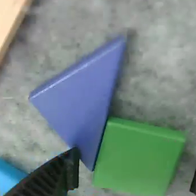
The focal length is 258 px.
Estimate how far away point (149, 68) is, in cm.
10.3
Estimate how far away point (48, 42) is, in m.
0.100
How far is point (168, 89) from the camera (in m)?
0.107
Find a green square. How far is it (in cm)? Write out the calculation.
Location: (139, 157)
Edge pixels: (99, 150), (177, 167)
Size in the image = √((177 - 99)² + (167 - 150)²) = 80 px
Actual size ≈ 3.4 cm
Distance = focal length · actual size / size in the image = 258 · 3.4 / 80 = 11.0 cm
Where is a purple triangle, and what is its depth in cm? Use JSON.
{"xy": [80, 100], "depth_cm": 10.3}
